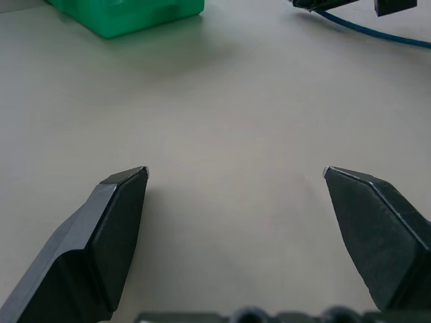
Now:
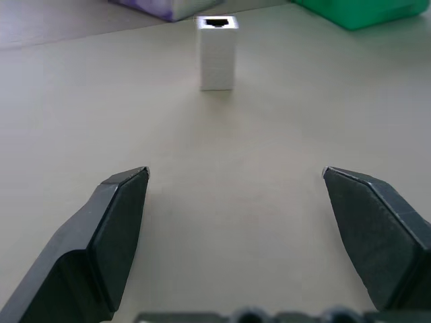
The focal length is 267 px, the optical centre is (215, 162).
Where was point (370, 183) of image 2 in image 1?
on the gripper
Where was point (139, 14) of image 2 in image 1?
out of view
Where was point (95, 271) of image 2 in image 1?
on the gripper
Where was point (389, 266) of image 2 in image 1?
on the gripper
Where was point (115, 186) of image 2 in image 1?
on the gripper
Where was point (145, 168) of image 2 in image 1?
on the gripper
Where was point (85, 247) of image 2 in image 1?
on the gripper
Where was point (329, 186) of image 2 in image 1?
on the gripper
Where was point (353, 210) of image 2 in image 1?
on the gripper
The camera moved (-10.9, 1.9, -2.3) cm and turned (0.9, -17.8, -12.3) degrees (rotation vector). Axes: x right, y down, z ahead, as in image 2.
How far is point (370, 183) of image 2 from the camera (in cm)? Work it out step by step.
Match in image 1: it moves with the camera, so can't triangulate
Depth by eye ~ 7.7 cm
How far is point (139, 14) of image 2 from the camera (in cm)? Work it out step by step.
Match in image 1: out of view, so can't triangulate
Depth by eye ~ 22.4 cm
